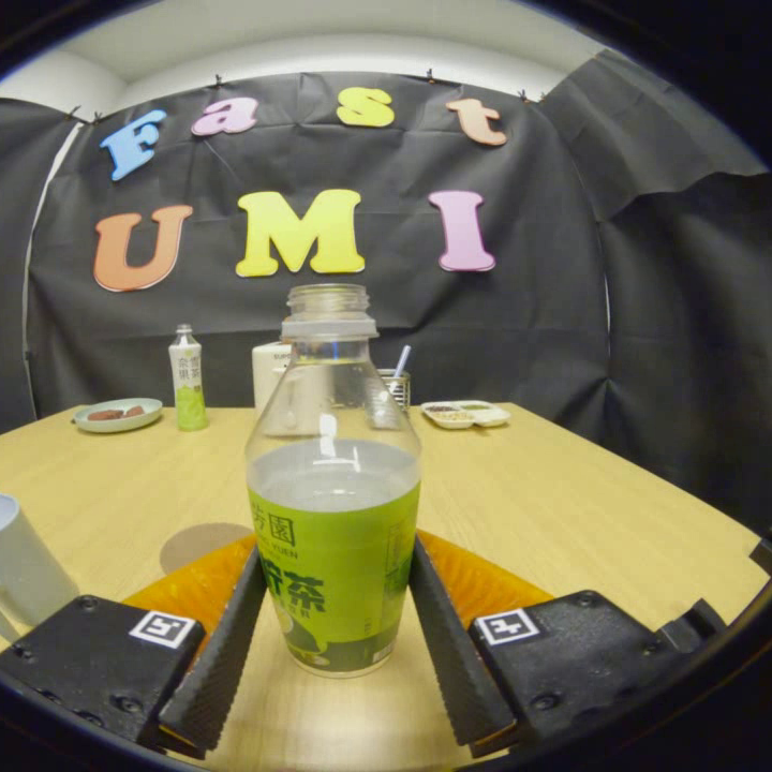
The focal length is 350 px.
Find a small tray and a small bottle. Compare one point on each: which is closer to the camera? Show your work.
Small tray: at (456, 414), depth ≈ 57.7 cm
Small bottle: at (332, 451), depth ≈ 10.3 cm
Compare the depths: 10.3 < 57.7
Answer: small bottle
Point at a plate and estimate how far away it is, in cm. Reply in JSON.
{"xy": [103, 427], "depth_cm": 54.6}
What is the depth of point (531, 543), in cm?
22.6
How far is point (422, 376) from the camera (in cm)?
82.4
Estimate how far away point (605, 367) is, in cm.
73.6
